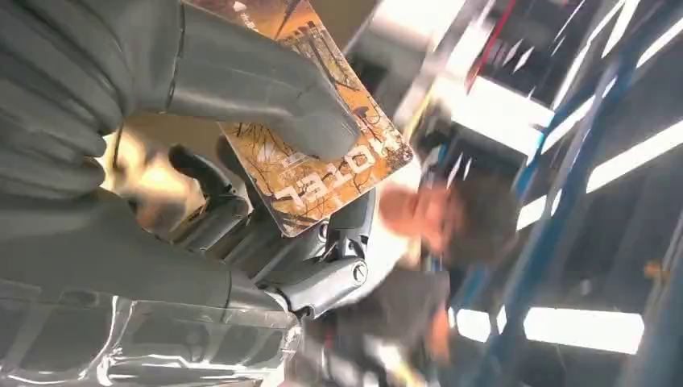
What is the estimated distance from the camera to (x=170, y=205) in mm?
601

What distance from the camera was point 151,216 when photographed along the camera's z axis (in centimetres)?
56.8

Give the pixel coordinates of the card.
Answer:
[329,182]
